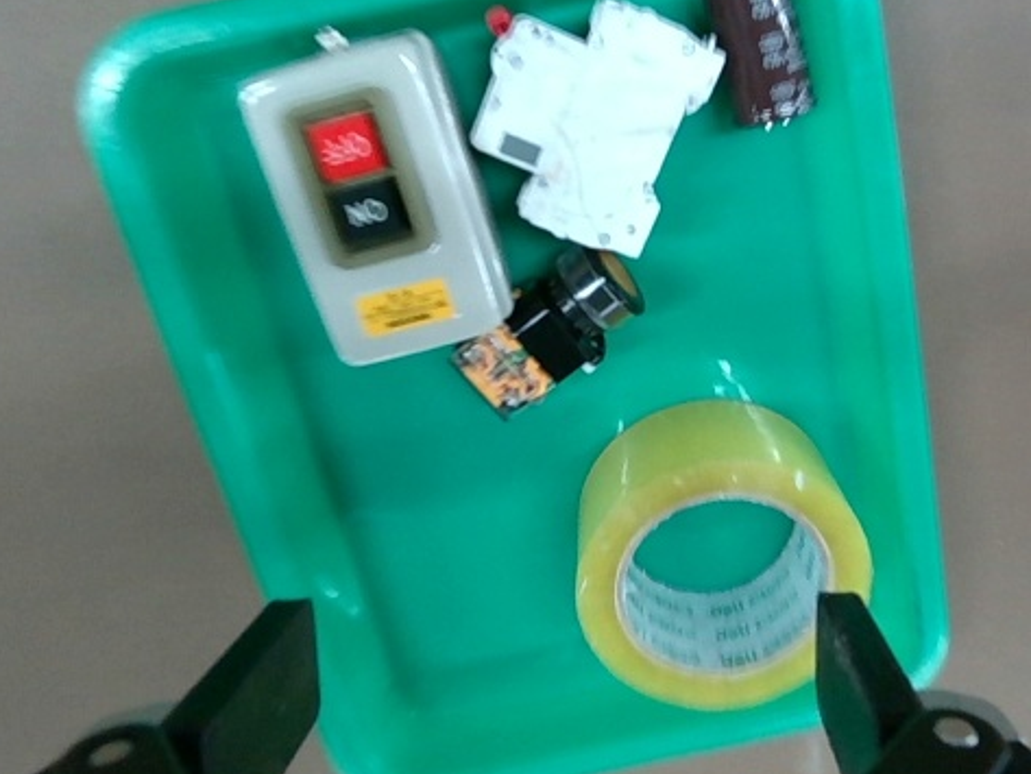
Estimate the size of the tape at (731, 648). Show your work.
Physical size ≈ 12.0 cm
Opposite edges: (723, 402), (723, 709)
Size in pixels = 709 - 402 = 307 px
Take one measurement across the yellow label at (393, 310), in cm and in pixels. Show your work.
Physical size ≈ 3.0 cm
Opposite edges: (359, 319), (450, 296)
Size in pixels = √((450 - 359)² + (319 - 296)²) = 94 px
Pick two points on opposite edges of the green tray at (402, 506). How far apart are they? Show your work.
Physical size ≈ 26.0 cm
Opposite edges: (202, 428), (910, 278)
Size in pixels = √((910 - 202)² + (428 - 278)²) = 724 px
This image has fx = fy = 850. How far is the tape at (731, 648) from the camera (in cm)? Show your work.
Distance = focal length × physical size / size in pixels = 850 × 12.0 / 307 = 33.2 cm
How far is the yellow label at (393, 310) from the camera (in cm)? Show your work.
Distance = focal length × physical size / size in pixels = 850 × 3.0 / 94 = 27.1 cm
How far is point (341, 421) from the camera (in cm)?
33.5
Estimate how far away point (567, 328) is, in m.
0.299
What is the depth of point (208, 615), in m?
0.359
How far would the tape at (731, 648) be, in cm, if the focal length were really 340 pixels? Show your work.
Distance = focal length × physical size / size in pixels = 340 × 12.0 / 307 = 13.3 cm
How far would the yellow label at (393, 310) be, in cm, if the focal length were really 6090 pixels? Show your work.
Distance = focal length × physical size / size in pixels = 6090 × 3.0 / 94 = 194.4 cm
